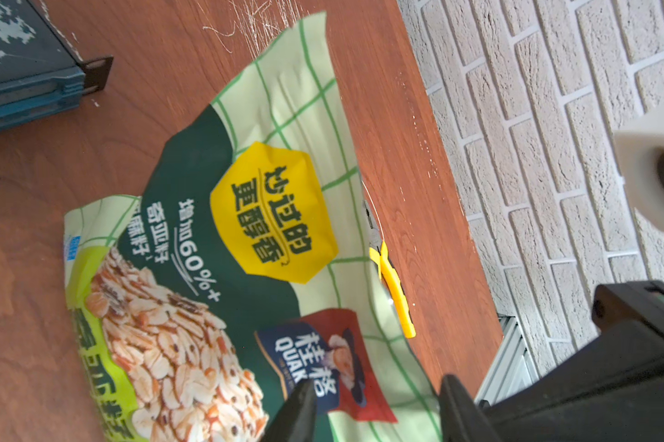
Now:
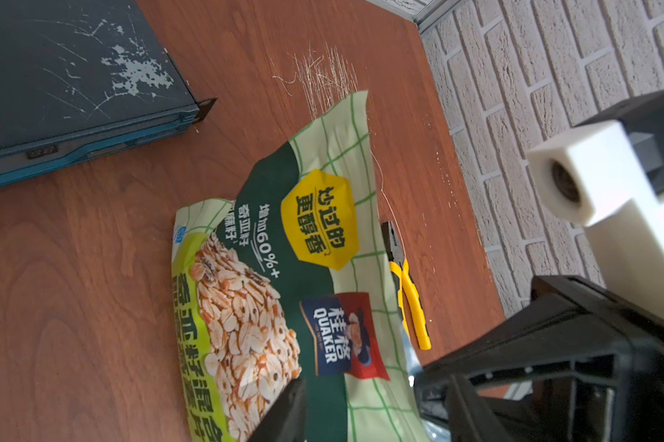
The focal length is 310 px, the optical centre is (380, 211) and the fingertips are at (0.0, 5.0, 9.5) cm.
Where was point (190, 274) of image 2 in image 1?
[88, 308]
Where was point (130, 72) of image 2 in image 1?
out of view
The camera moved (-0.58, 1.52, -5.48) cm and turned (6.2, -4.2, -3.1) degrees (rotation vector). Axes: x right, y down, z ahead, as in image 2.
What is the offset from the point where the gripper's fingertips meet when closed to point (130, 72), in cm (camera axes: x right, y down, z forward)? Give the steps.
In image 1: out of view, so can't triangulate
Estimated depth ≈ 22.5 cm
Right of the camera ≈ -18.2 cm
Down from the camera ≈ -9.6 cm
From the fingertips = (right, down, depth) - fingertips = (-18.2, -9.6, 22.5) - (0.0, 5.0, 9.5) = (-18.2, -14.6, 13.0) cm
Between the fingers? no
